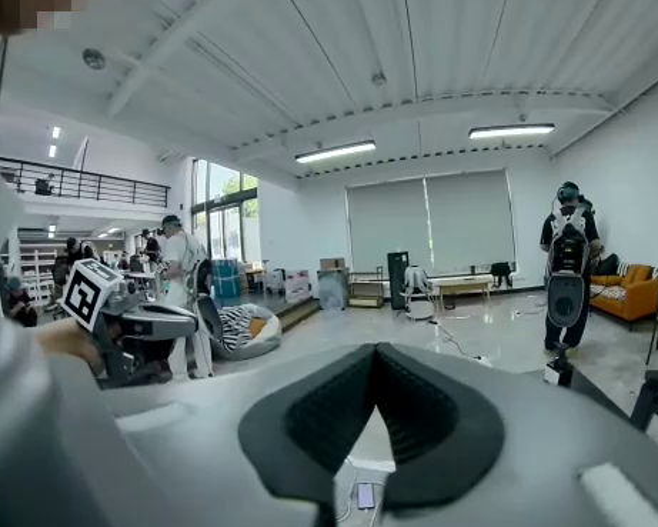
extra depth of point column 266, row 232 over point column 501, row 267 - 7.5 ft
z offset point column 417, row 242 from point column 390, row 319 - 2.5 ft
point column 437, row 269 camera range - 13.7 ft
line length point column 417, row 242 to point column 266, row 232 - 12.6 ft
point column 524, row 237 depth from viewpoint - 10.5 ft
